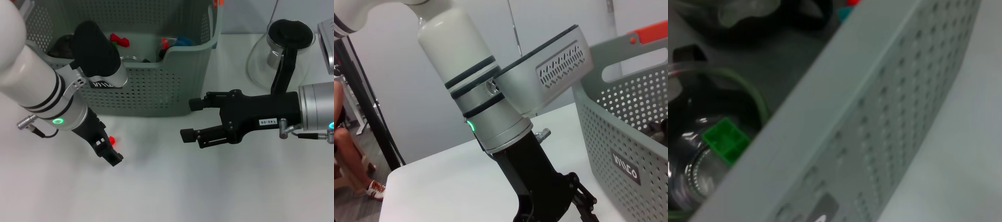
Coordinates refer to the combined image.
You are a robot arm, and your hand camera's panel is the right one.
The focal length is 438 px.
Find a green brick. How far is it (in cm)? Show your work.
Pixel: (725, 139)
Edge pixels: (715, 152), (737, 127)
Span in the image = sqrt((737 - 715)**2 + (152 - 127)**2) = 33 px
Actual span ~ 1.6 cm
Distance from the camera = focal length * actual span / span in the image = 438 * 1.6 / 33 = 21.2 cm
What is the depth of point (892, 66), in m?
0.110
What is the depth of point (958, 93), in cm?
24.5
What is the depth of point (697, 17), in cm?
24.6
